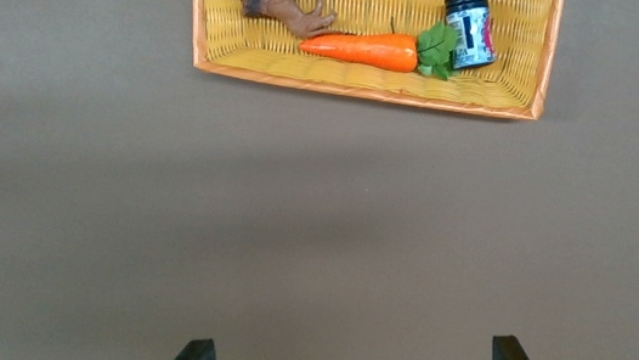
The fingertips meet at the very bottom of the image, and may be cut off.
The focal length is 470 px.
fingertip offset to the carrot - 1 in right, 6 in up, 15 in forward
